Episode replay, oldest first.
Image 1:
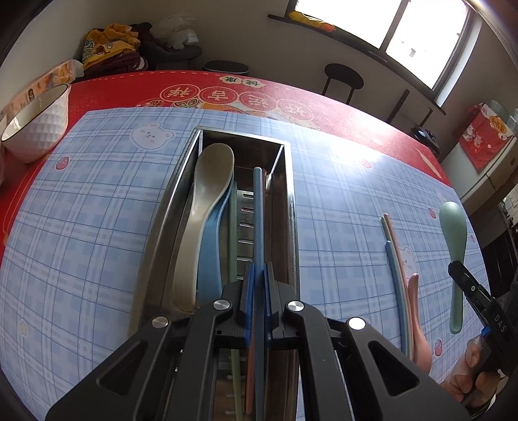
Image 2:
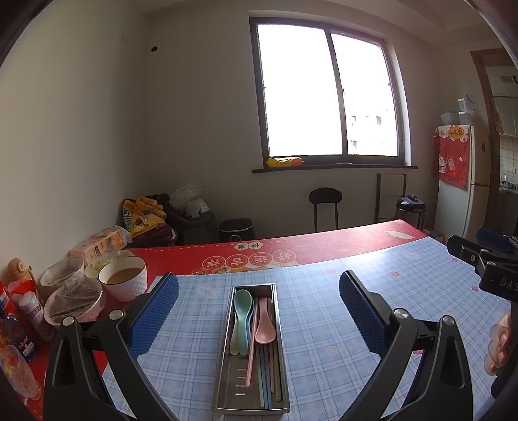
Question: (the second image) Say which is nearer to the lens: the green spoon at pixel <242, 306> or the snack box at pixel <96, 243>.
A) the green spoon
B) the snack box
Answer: A

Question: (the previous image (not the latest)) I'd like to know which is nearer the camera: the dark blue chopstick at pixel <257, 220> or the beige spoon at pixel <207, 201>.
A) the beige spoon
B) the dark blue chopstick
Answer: B

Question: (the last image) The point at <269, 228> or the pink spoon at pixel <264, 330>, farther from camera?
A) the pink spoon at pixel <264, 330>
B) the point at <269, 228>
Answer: B

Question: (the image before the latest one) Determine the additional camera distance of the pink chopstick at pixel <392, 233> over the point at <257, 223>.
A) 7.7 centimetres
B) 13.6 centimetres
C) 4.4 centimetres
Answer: A

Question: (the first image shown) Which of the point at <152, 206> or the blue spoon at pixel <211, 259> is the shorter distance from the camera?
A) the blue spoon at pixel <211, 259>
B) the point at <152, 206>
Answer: A

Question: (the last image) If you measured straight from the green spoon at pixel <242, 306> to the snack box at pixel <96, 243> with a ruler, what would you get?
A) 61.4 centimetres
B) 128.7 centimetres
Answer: A

